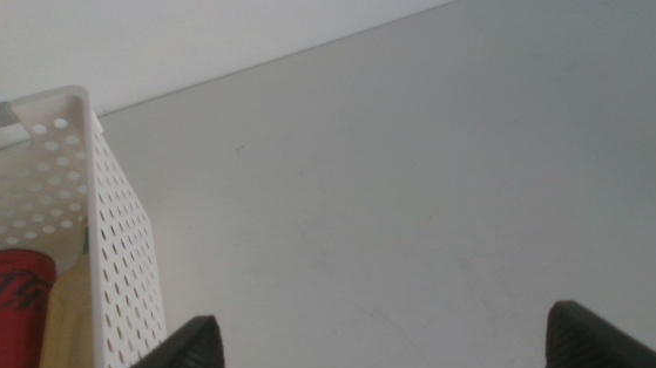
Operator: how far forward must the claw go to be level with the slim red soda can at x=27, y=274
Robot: Looks like 261 mm.
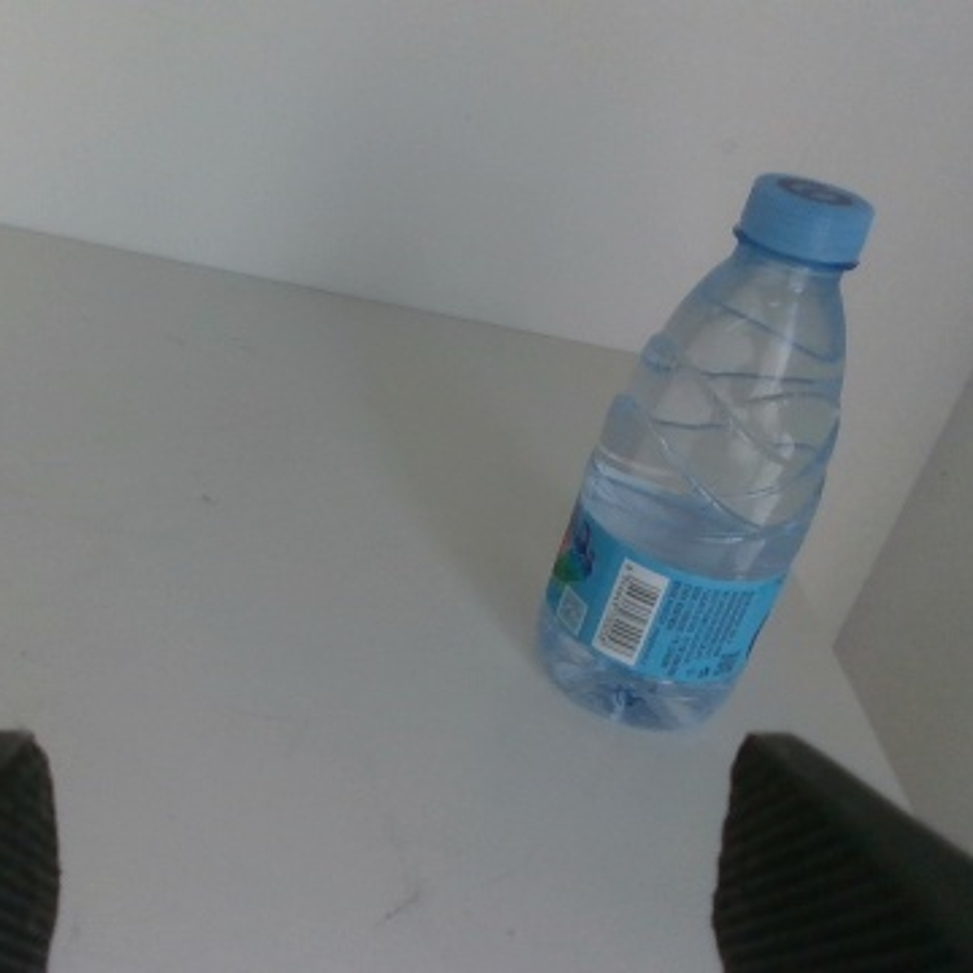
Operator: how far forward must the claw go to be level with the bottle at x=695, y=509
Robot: Looks like 228 mm.
